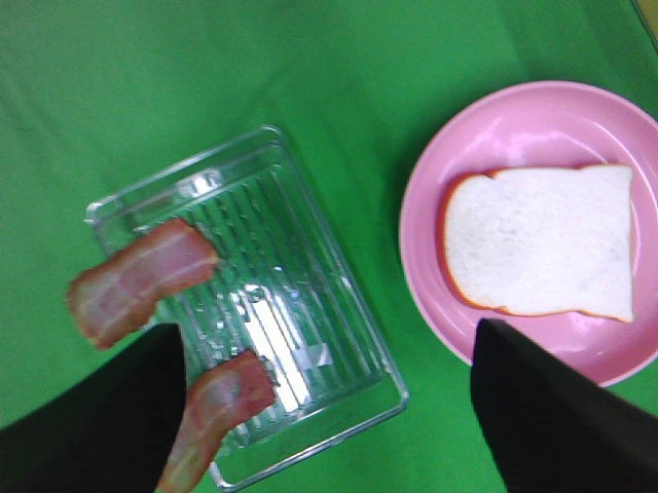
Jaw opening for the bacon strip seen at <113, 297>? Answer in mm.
About 41mm.
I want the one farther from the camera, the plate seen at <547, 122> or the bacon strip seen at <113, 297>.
The plate is further away.
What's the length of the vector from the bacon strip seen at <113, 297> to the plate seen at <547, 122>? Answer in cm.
Best guess: 31.0cm.
